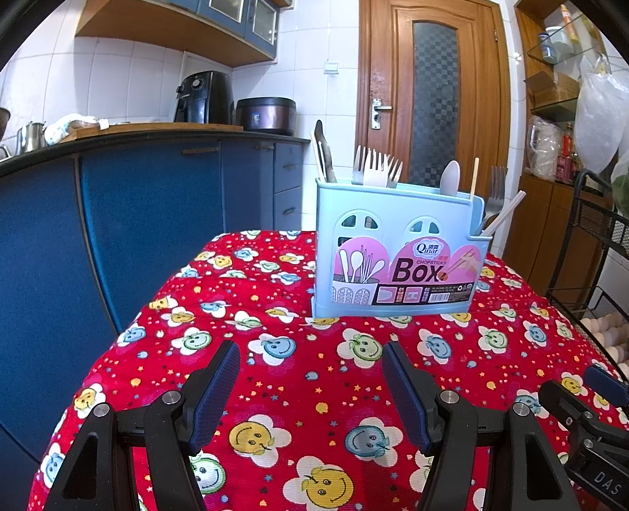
Relative to the camera, the spoon at (449, 179) sits at a depth of 212 mm.
The 3D distance between the spoon at (449, 179) and the light blue utensil holder at (396, 248) comes to 85 mm.
Between the red smiley-flower tablecloth at (293, 367) and the wooden door at (432, 100), the lens is nearest to the red smiley-flower tablecloth.
